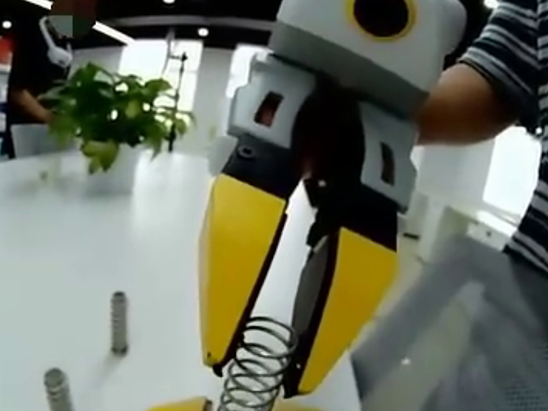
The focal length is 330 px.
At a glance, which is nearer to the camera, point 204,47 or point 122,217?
point 122,217

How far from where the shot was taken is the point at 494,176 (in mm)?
3267

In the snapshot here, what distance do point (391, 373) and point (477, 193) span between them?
396.1 centimetres

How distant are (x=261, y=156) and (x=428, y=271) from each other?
256mm

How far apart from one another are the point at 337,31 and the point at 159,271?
14.39 inches

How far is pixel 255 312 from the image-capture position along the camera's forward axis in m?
0.352

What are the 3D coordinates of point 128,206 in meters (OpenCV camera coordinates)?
(-0.317, -0.004, 0.669)

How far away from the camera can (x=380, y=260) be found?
9.1 centimetres

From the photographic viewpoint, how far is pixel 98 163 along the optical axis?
2.173ft

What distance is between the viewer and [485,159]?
3.400m

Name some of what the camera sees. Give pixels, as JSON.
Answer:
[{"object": "small steel coil spring", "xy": [252, 391]}]

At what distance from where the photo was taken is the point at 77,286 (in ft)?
1.042

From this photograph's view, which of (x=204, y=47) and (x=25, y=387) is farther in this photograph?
(x=204, y=47)

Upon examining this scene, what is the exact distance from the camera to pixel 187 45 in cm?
420.6

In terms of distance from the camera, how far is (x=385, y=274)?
0.288 ft

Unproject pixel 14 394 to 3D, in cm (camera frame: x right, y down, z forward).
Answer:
(-18.6, 13.1, 14.9)

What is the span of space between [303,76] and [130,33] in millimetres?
5194

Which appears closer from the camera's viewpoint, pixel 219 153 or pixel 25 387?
pixel 219 153
